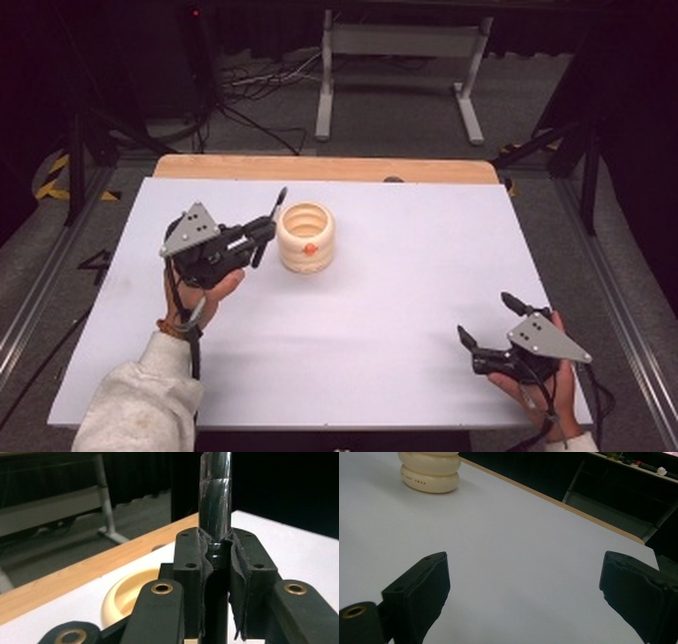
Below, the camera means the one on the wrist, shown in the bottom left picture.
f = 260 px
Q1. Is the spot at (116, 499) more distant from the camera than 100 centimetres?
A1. yes

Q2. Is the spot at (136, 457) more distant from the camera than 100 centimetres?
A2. yes

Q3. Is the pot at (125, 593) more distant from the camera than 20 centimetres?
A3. yes

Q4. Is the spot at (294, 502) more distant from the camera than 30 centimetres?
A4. yes

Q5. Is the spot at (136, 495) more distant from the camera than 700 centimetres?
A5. no

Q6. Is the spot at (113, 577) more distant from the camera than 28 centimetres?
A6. yes

